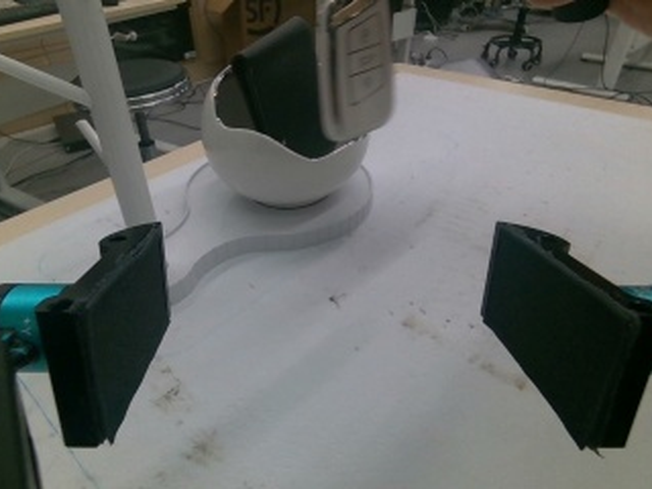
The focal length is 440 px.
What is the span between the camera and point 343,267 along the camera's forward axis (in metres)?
0.33

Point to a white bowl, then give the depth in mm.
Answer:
[280, 161], 308 mm

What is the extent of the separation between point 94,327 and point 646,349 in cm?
8.1

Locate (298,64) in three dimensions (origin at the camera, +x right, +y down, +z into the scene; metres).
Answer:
(-0.022, -0.140, 0.343)

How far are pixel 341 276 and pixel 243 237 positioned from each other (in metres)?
0.08

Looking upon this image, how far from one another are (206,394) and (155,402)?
1.08 inches

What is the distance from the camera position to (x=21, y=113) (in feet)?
4.99

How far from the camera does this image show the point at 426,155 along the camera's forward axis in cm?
47.8

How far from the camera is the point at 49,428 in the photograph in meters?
0.22

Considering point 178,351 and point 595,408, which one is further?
point 178,351

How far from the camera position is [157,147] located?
1.77 metres

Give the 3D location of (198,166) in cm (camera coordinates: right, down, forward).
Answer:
(-13.4, -8.2, 45.6)

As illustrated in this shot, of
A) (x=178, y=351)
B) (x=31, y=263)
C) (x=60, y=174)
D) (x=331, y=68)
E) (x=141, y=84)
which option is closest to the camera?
(x=331, y=68)

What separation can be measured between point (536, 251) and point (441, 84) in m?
0.64

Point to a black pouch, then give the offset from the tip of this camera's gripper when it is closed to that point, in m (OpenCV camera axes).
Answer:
[280,86], offset (-0.034, -0.124, 0.212)

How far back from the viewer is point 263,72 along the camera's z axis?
30.8cm

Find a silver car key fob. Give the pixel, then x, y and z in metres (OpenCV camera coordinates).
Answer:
(353, 66), at (0.013, -0.090, 0.224)

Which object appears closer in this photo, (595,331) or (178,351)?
(595,331)

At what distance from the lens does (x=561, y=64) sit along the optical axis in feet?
9.56

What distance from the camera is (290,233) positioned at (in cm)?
33.7
